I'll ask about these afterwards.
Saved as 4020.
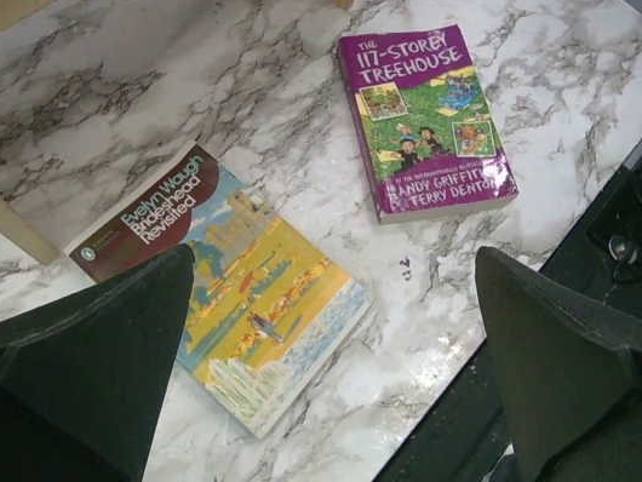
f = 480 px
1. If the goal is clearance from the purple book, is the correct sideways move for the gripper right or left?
left
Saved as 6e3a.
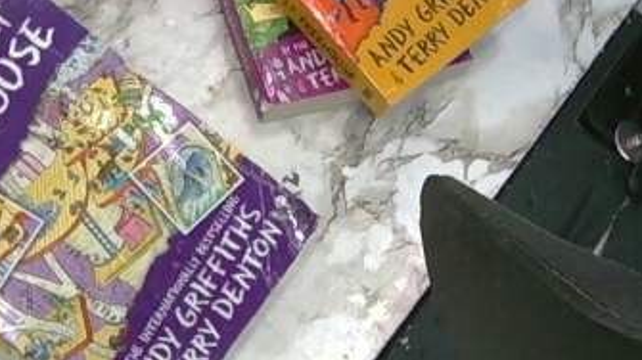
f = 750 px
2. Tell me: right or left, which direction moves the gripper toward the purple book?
left
